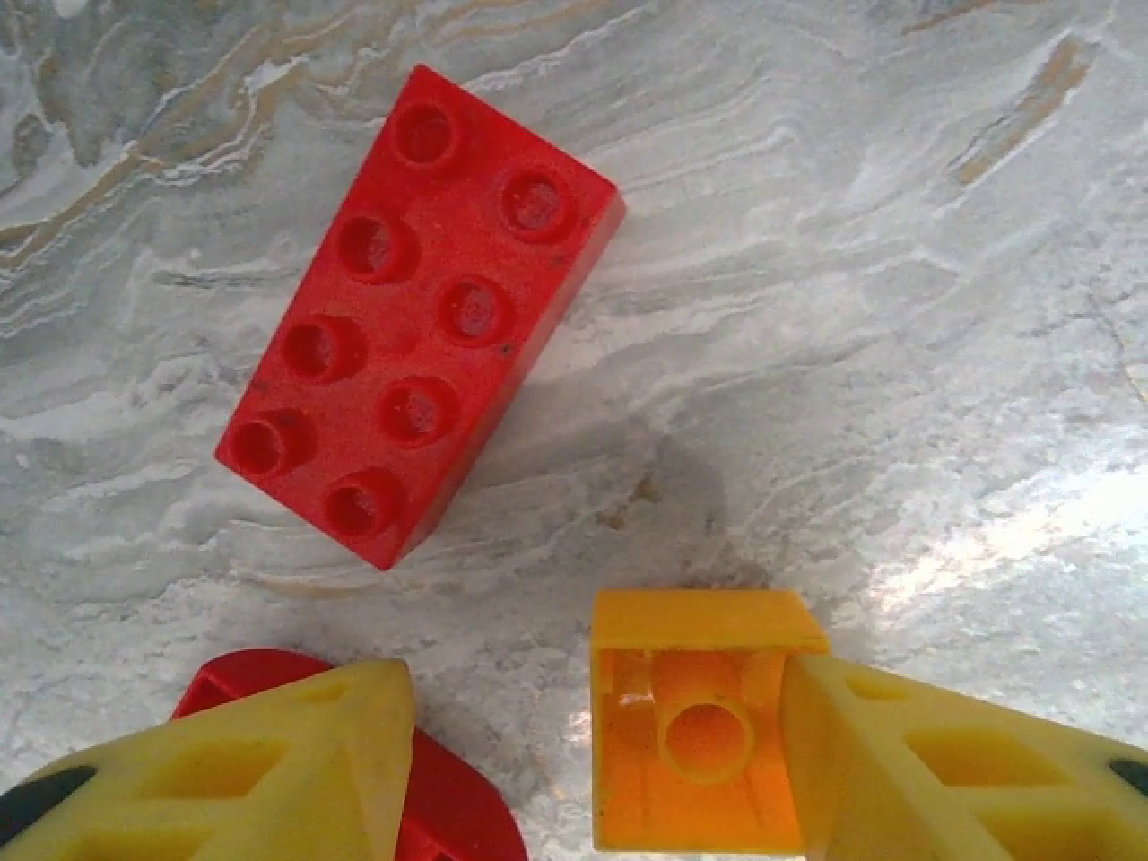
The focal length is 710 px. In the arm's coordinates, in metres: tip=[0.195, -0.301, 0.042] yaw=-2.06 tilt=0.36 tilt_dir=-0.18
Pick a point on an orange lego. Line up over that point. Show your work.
Orange lego: pixel (700, 745)
Where the gripper would land: (595, 683)
Gap right in the picture ≈ 0.014 m
Gap up in the picture ≈ -0.006 m
Picture right, in the arm's axes = (cos(yaw), sin(yaw)) = (cos(-2.06), sin(-2.06)) = (-0.470, -0.883)
Picture up, in the arm's axes = (-sin(yaw), cos(yaw)) = (0.883, -0.470)
Move = gap right * picture right + gap up * picture up = 0.014 * (-0.470, -0.883) + (-0.006) * (0.883, -0.470) = (-0.012, -0.010) m
Goal = tip + move = (0.195, -0.301) + (-0.012, -0.010) = (0.183, -0.311) m
Length of the move = sqrt((-0.012)^2 + (-0.010)^2) = 0.016 m
Lined up to begin with (within 0.02 m)? 0.016 < 0.02, so yes
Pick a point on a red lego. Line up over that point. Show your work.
Red lego: pixel (417, 316)
Where the gripper would land: (595, 683)
Gap right in the picture ≈ -0.025 m
Gap up in the picture ≈ 0.050 m
Picture right, in the arm's axes = (cos(yaw), sin(yaw)) = (cos(-2.06), sin(-2.06)) = (-0.470, -0.883)
Picture up, in the arm's axes = (-sin(yaw), cos(yaw)) = (0.883, -0.470)
Move = gap right * picture right + gap up * picture up = -0.025 * (-0.470, -0.883) + 0.050 * (0.883, -0.470) = (0.056, -0.001) m
Goal = tip + move = (0.195, -0.301) + (0.056, -0.001) = (0.251, -0.302) m
Length of the move = sqrt(0.056^2 + (-0.001)^2) = 0.056 m
Lined up to begin with (within 0.02 m)? 0.056 >= 0.02, so no
